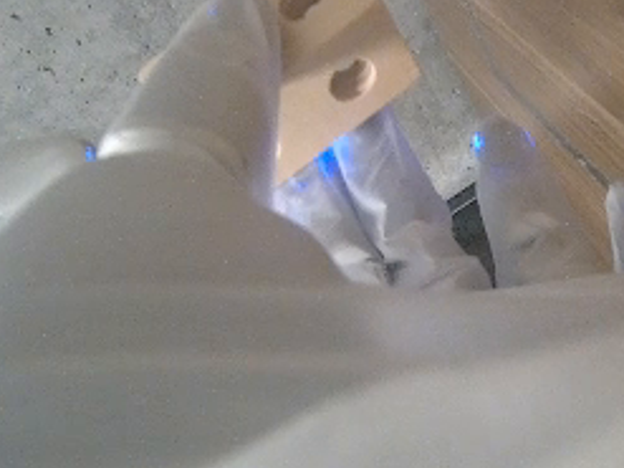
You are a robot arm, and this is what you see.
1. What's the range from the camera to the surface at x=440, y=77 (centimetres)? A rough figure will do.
78 cm
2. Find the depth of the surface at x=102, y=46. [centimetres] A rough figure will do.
70 cm
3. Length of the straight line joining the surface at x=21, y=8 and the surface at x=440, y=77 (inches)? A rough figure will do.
19 in
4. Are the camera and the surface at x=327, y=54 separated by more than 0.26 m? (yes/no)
No
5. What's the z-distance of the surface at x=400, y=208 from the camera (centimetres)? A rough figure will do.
16 cm
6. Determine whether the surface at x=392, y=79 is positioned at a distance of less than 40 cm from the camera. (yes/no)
Yes
